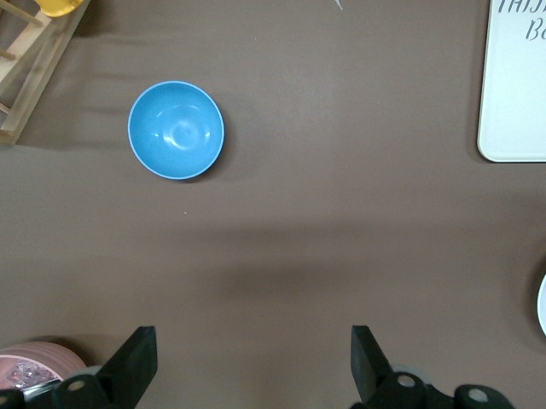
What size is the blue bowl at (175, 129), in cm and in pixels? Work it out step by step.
True span ≈ 13.6 cm
Edges: (176, 81), (176, 180)
Apparent span = 180 - 81 = 99 px
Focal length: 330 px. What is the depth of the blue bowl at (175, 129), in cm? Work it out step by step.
Depth = focal length * true span / apparent span = 330 * 13.6 / 99 = 45.3 cm
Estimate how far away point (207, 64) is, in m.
0.493
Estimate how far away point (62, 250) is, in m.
0.540
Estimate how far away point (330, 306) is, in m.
0.554
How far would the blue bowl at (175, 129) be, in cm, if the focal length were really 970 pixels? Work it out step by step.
Depth = focal length * true span / apparent span = 970 * 13.6 / 99 = 133.3 cm
